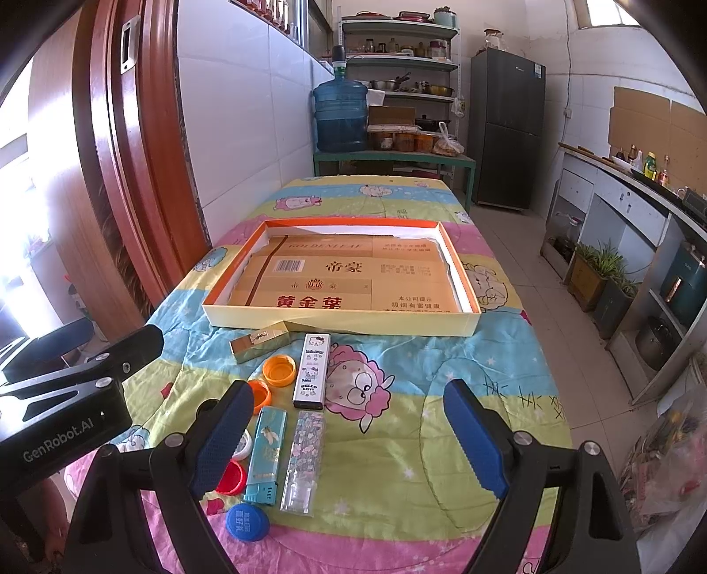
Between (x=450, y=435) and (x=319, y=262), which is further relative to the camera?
(x=319, y=262)

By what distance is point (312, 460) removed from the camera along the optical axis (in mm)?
167

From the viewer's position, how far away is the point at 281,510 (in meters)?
0.138

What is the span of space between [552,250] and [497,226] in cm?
53.3

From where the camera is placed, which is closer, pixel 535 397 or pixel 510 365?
pixel 535 397

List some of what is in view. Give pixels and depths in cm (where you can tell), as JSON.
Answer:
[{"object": "dark tall fridge", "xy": [507, 128], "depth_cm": 159.0}, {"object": "reddish wooden door", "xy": [132, 176]}]

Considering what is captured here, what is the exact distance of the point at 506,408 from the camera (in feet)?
0.664

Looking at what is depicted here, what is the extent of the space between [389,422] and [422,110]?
2.616 meters

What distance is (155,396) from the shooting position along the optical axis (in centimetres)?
21.5

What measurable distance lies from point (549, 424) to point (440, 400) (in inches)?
4.40

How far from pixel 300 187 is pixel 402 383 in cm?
66.2

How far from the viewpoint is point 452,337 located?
27.2 centimetres

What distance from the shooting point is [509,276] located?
4.187 ft

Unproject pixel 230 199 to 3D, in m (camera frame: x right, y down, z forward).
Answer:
(-0.258, -0.235, 0.509)

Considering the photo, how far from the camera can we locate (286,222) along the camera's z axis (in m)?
0.440

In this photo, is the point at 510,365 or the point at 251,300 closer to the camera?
the point at 510,365

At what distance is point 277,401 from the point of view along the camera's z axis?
220 millimetres

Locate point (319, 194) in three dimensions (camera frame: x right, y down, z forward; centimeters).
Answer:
(-8.0, -29.0, 64.7)
